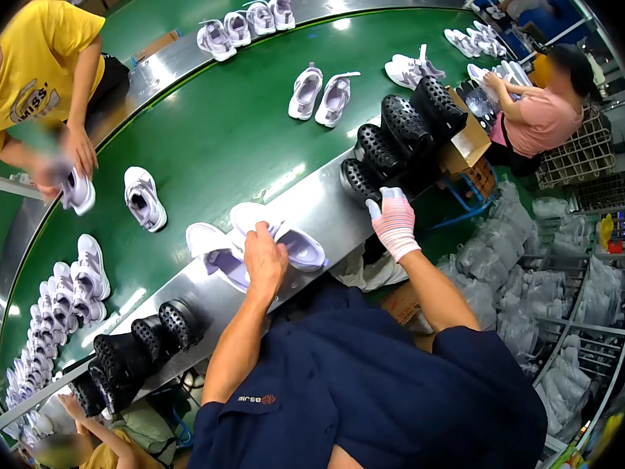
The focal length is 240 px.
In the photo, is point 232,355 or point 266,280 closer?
point 232,355

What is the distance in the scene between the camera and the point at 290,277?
25.05 inches

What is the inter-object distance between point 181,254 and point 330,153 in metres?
0.535

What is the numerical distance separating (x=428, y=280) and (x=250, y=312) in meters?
0.323

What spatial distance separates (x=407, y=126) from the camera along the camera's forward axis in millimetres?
447

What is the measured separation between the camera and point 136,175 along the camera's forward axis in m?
0.544

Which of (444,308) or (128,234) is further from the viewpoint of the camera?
(128,234)

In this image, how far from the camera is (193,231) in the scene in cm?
54.2

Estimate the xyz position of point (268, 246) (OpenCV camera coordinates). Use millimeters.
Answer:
(-84, 23, 447)

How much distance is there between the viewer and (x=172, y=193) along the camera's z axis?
0.607 m

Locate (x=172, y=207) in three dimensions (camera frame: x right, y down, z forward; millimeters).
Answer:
(-408, -79, 609)

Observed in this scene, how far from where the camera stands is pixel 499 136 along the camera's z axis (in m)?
0.768

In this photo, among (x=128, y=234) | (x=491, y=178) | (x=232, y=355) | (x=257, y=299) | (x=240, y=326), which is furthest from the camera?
(x=491, y=178)

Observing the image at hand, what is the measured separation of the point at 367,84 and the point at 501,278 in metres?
1.455

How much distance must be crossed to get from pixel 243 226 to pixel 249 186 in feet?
0.502

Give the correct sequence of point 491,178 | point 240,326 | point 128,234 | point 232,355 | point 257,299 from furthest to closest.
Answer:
point 491,178 > point 128,234 > point 257,299 > point 240,326 > point 232,355

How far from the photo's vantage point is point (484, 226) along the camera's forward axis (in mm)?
1397

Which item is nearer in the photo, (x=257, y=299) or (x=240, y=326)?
(x=240, y=326)

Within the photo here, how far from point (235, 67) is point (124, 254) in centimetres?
71.7

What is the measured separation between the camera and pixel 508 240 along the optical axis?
1179mm

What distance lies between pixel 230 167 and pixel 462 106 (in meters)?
0.823

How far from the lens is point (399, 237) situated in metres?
0.465

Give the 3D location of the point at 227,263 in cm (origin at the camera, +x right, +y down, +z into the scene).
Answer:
(-19.2, 6.5, 51.8)
